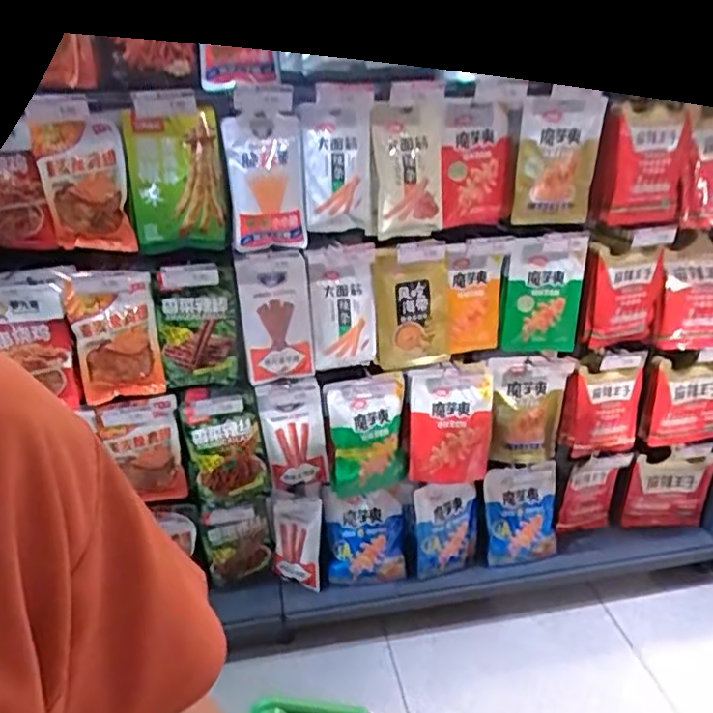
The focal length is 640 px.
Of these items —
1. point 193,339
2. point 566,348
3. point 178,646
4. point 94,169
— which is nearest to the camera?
point 178,646

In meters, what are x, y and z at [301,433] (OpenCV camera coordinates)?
(-0.125, 0.176, 1.474)

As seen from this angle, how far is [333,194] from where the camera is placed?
1.259m

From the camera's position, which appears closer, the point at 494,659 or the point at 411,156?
the point at 411,156

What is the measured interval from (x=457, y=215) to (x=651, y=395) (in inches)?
27.99

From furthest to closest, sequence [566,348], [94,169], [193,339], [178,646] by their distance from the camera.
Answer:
[566,348]
[193,339]
[94,169]
[178,646]

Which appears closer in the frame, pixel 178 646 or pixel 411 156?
pixel 178 646

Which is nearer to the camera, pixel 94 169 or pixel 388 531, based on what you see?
pixel 94 169

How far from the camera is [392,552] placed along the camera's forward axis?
5.341 feet

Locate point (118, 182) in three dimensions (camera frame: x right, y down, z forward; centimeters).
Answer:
(-44.9, -32.8, 120.9)

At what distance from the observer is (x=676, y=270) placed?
159.9cm

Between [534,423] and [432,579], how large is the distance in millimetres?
479

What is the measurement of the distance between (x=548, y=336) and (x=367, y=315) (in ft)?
1.391

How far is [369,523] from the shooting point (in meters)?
1.599

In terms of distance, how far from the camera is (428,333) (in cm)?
143.0

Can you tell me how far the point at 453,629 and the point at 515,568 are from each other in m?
0.226

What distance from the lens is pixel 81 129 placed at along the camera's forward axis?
1171 mm

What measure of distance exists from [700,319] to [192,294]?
1234mm

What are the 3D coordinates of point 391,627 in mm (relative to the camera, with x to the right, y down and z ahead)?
(89, 682, 1616)

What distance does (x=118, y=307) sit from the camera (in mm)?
1297

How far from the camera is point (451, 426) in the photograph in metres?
1.499

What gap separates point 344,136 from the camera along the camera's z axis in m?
1.219

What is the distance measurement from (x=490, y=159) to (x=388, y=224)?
0.269 meters
